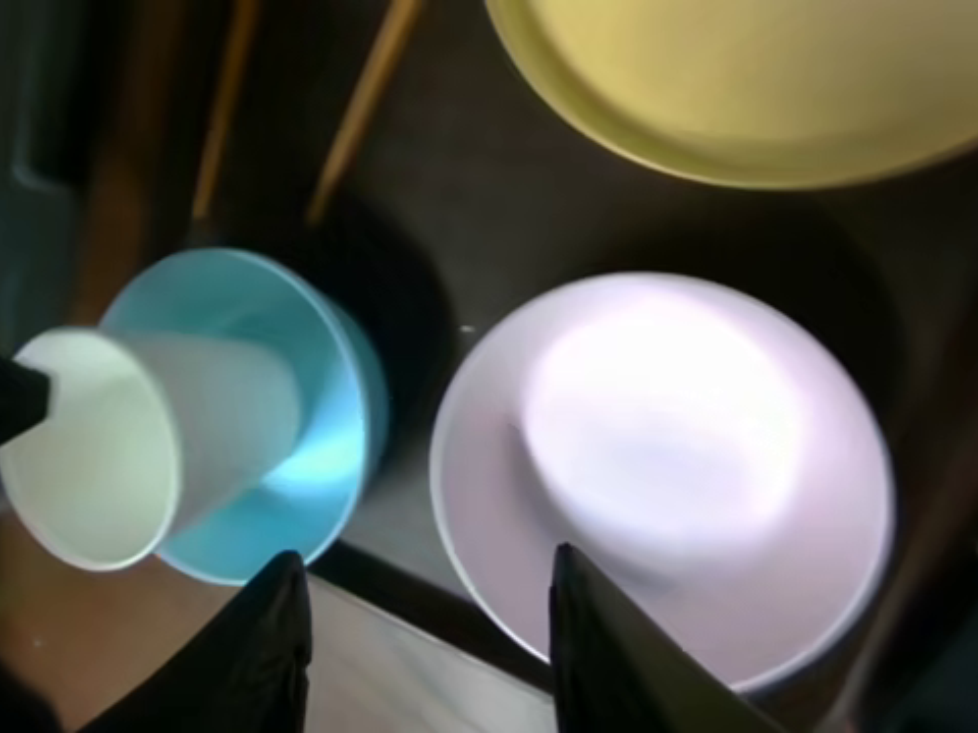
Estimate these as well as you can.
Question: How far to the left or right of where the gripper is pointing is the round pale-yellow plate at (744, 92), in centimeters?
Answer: right: 10.0 cm

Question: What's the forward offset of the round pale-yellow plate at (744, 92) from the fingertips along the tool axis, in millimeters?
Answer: around 148 mm

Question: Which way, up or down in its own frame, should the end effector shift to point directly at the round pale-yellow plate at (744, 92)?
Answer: up

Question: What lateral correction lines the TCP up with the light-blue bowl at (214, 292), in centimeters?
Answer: left: 7.8 cm

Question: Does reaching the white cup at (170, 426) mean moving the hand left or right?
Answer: left

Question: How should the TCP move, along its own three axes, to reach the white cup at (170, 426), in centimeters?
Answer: left: 7.0 cm, then down: 2.3 cm, then forward: 9.1 cm

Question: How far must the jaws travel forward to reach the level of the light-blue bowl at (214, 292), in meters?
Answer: around 0.168 m

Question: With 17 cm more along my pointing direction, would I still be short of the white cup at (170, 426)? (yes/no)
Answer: no

